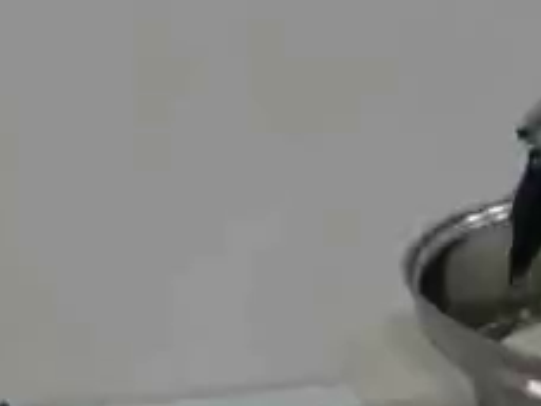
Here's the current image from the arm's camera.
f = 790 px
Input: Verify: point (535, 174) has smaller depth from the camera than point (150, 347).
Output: Yes.
